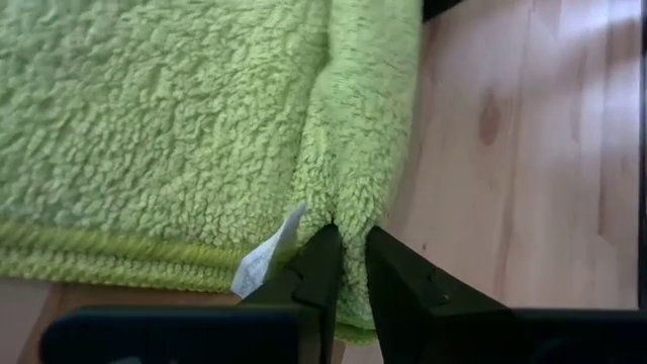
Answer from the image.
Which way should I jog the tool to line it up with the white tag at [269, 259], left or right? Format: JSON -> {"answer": "left"}
